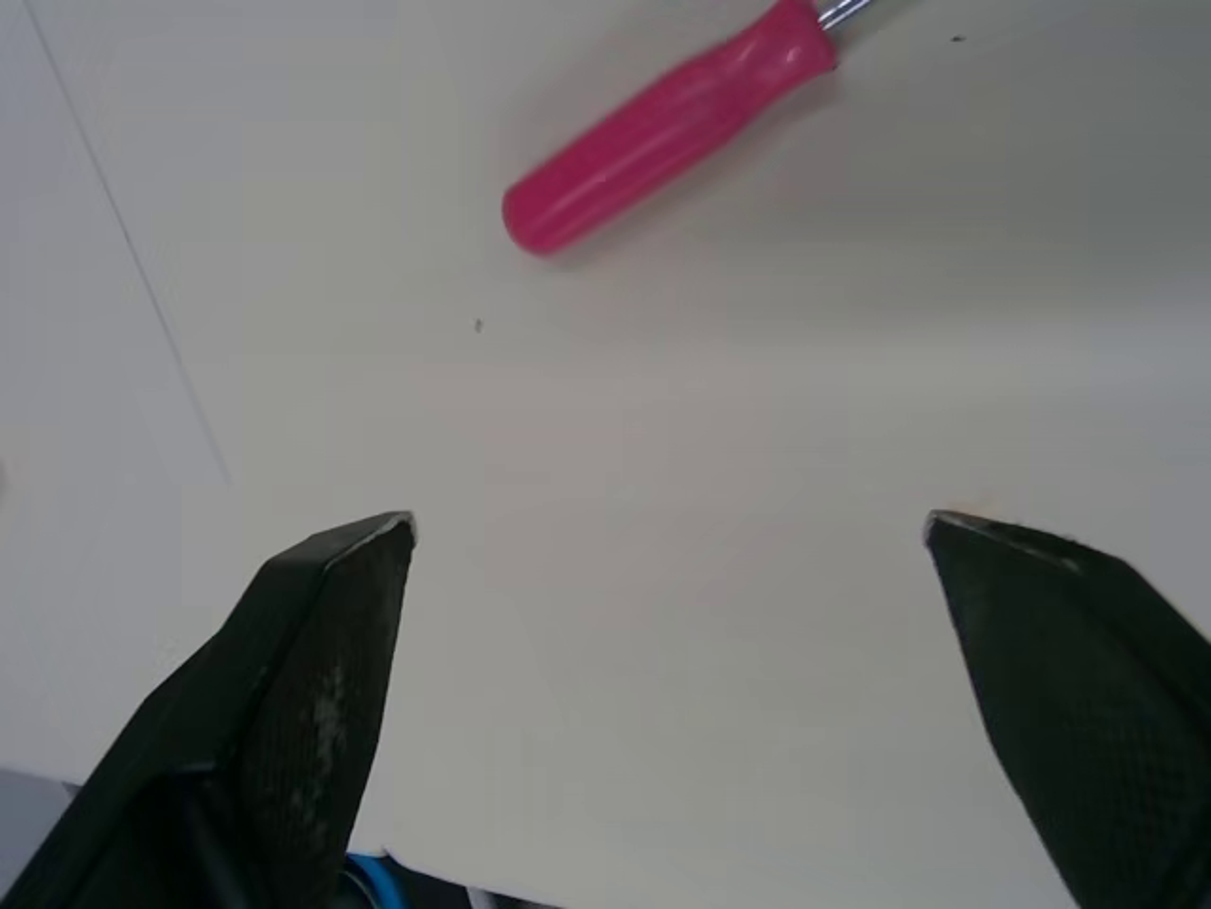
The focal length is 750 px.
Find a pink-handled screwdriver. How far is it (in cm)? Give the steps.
Pixel: (663, 124)
Edges: (661, 76), (713, 150)
Size in the image = √((713 − 661)² + (150 − 76)²) = 90 px
Real size ≈ 2.0 cm
Distance = focal length × real size / size in the image = 750 × 2.0 / 90 = 16.7 cm
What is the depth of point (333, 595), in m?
0.073
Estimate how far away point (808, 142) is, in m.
0.180
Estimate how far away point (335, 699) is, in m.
0.073
